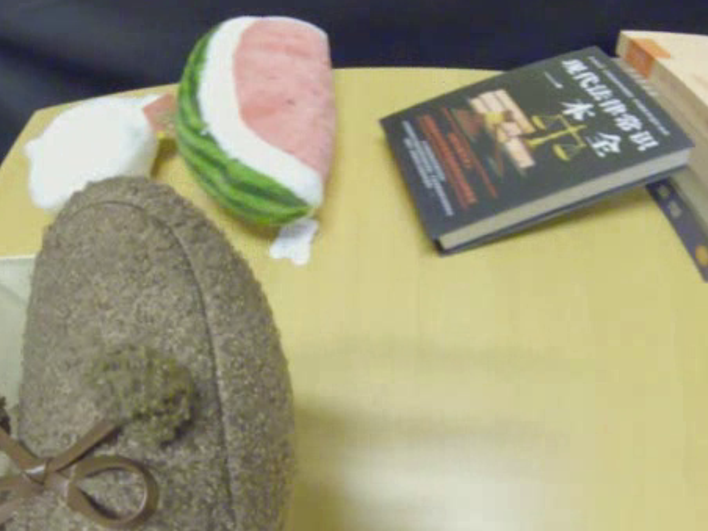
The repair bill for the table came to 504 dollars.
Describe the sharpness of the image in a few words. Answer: Slightly soft and blurry
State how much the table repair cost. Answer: The table repair cost 504 dollars.
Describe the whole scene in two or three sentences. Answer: A pale yellowish table holds a plush watermelon slice, a fluffy white item and a dark book with Chinese writing, with more book-like items at the right edge. A fuzzy brown object with a pompom and a ribbon bow fills the lower left. The background behind the table is dark.
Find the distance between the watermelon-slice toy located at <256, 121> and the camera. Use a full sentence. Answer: The range from the camera to the watermelon-slice toy located at <256, 121> is 16.4 inches.
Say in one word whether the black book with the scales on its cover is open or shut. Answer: Shut
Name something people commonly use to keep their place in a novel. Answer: A bookmark
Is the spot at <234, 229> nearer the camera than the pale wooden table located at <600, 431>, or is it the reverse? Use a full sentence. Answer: Between the spot at <234, 229> and the pale wooden table located at <600, 431>, the one that comes first in depth is the pale wooden table located at <600, 431>.
